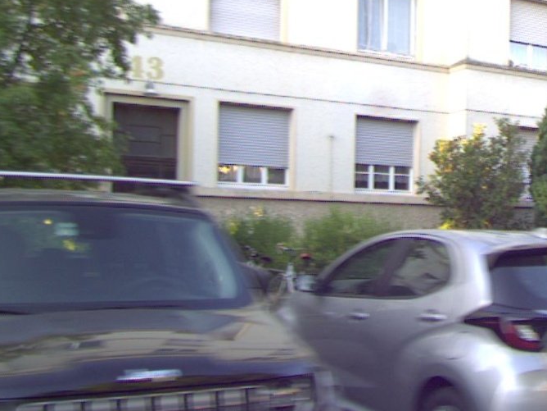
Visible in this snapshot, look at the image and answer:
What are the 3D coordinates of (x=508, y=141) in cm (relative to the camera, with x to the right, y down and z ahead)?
(468, -124, 1557)

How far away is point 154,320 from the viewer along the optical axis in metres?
3.48

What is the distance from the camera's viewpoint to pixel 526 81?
18.8 meters

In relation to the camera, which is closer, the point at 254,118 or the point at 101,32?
the point at 101,32

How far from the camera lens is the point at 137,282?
404cm

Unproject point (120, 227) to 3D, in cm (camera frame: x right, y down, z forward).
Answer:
(-80, 12, 458)

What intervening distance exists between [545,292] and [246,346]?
78.7 inches

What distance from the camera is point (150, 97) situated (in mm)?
16561

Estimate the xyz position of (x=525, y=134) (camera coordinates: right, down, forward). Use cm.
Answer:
(614, -170, 1907)

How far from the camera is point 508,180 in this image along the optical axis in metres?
15.7

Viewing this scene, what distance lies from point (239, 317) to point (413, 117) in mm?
15560

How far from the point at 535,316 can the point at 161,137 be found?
1361 cm

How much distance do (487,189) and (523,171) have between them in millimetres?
1325

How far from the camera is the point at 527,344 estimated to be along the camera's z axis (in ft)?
13.9

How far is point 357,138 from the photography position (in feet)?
59.9

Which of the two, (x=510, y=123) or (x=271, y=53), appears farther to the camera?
(x=271, y=53)

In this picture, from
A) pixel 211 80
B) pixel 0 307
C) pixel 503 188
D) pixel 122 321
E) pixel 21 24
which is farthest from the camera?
pixel 503 188

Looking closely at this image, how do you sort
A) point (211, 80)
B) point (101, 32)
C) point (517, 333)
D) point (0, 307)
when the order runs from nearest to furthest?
1. point (0, 307)
2. point (517, 333)
3. point (101, 32)
4. point (211, 80)

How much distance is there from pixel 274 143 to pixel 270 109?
705 millimetres

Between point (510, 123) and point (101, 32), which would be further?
point (510, 123)

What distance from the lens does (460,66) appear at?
18.2m

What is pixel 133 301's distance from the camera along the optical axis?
3741 mm

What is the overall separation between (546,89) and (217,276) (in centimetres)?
1650
